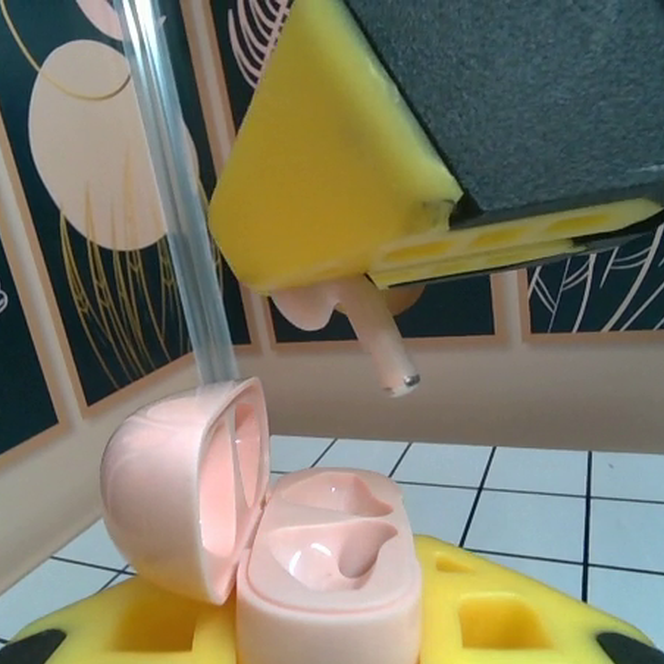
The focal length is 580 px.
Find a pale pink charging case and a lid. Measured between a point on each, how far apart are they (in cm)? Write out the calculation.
Pale pink charging case: at (316, 551), depth ≈ 7.3 cm
Lid: at (185, 463), depth ≈ 6.2 cm
Gap in the image plane ≈ 1.9 cm
Depth gap = 7.3 - 6.2 = 1.1 cm
Straight-line distance = √(gap in the image plane² + depth gap²) = √(1.9² + 1.1²) = 2.2 cm
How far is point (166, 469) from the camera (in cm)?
6.2
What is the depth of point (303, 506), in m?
0.082
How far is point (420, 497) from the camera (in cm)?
58.9
